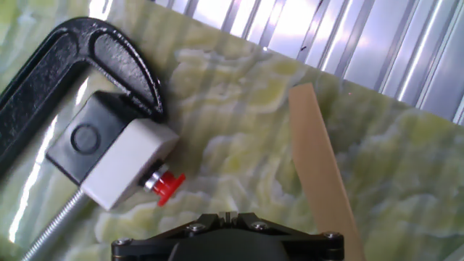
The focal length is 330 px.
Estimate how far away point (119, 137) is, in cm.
25.8
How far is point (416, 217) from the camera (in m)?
0.322
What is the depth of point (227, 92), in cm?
32.3
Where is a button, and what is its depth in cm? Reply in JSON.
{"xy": [85, 136], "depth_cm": 26.1}
